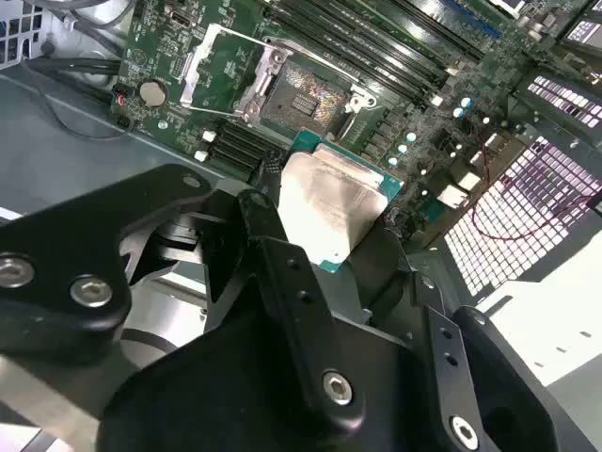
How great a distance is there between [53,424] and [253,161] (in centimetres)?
29.6

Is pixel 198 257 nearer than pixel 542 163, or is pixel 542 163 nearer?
pixel 198 257

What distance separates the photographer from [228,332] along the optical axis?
2.82 inches

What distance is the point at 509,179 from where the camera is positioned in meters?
0.292

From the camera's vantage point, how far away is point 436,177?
33.7cm

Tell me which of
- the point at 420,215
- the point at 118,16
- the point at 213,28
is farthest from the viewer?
the point at 420,215

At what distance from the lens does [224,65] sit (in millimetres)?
292

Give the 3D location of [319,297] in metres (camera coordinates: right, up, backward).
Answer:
(0.004, -0.016, -0.080)

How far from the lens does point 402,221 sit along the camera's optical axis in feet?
1.225

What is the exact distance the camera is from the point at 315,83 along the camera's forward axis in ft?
0.969

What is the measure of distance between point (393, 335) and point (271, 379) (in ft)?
0.144

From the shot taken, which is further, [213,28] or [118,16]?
[118,16]

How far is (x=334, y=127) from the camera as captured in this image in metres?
0.317

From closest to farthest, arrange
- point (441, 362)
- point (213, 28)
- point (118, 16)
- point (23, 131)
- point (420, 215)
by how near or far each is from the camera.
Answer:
point (441, 362)
point (213, 28)
point (23, 131)
point (118, 16)
point (420, 215)

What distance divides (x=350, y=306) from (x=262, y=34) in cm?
22.0

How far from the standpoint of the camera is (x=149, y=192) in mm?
91

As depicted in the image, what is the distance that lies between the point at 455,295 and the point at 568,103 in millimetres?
153

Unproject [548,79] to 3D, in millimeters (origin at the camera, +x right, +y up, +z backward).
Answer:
(179, 104, -265)

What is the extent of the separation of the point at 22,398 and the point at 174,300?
37.0 centimetres

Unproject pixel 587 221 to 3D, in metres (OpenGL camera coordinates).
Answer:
(0.172, 0.002, -0.220)

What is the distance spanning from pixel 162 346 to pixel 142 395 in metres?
0.352

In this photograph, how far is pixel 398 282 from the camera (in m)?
0.120
